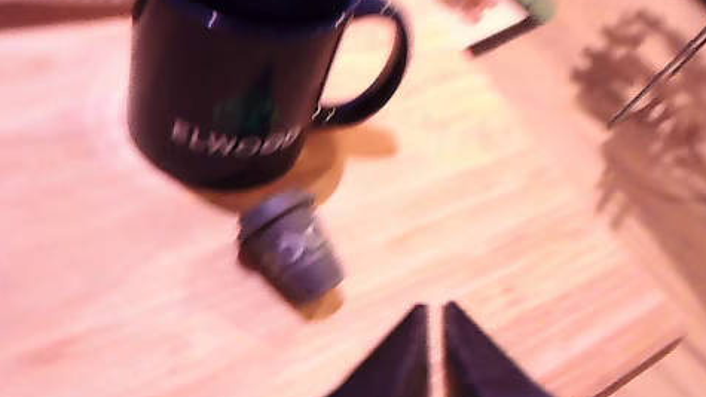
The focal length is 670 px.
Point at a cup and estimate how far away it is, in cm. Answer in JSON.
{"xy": [240, 36], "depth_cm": 22.9}
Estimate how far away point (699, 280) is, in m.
1.372
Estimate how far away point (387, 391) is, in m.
0.092
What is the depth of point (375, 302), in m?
0.291
